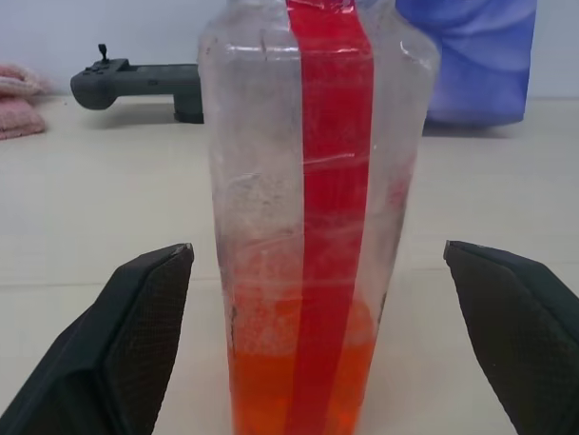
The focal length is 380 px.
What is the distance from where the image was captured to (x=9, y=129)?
15.54 inches

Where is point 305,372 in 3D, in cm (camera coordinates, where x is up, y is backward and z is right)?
(-4.1, -9.9, 0.4)

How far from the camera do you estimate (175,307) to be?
8.7cm

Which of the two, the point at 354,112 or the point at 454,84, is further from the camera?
the point at 454,84

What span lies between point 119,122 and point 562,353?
0.472 meters

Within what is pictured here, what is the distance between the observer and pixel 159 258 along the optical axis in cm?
8.4

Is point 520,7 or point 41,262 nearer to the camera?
point 41,262

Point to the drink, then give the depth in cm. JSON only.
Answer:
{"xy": [299, 390], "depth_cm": 10.1}

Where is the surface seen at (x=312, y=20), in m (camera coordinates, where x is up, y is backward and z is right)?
(0.040, -0.075, 0.005)

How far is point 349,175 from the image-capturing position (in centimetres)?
7.9

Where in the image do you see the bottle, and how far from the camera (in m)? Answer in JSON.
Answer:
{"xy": [314, 220], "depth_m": 0.082}

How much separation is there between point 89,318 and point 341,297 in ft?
0.174

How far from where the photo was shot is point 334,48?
71 millimetres

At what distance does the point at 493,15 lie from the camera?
1.280 ft

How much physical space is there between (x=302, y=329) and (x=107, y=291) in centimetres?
4.6

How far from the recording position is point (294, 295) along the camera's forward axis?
8.9 centimetres

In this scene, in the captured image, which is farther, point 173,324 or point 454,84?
point 454,84

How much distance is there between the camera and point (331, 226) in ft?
0.264

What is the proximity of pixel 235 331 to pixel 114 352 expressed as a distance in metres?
0.041
